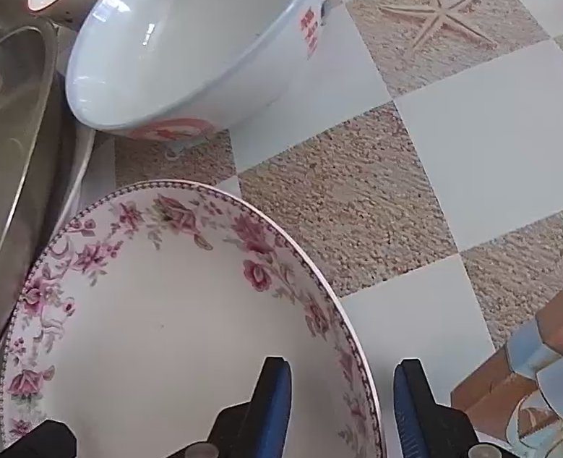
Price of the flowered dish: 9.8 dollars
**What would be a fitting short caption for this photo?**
Gripper above dishes on a checkered surface

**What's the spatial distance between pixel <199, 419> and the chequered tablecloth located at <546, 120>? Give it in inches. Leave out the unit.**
6.2

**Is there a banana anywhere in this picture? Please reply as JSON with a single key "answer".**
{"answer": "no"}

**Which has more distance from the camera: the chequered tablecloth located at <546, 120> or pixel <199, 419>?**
pixel <199, 419>

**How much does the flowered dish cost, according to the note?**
The flowered dish costs 9.8 dollars.

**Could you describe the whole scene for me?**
Dishes sit on a surface with a brown and white checkered pattern, including a white plate with pink flowers around its rim and a white bowl with red markings. Part of a shiny metal container shows at the left edge. Dark gripper fingers reach in from the bottom of the view.

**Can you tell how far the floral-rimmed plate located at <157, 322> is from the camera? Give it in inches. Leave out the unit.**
6.5

